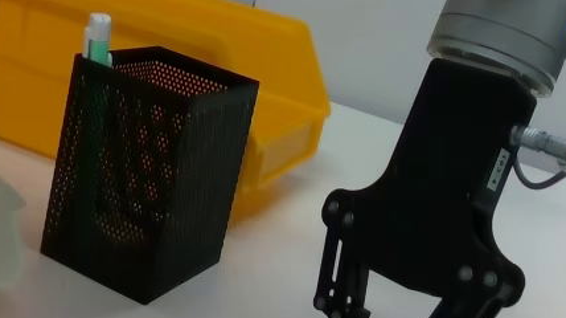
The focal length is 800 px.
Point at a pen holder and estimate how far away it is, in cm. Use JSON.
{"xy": [150, 174], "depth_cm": 39.3}
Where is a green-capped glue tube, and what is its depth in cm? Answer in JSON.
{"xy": [97, 37], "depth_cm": 41.4}
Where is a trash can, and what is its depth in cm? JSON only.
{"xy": [168, 40], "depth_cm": 49.7}
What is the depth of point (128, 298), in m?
0.40
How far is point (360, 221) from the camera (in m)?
0.32
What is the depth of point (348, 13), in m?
0.91
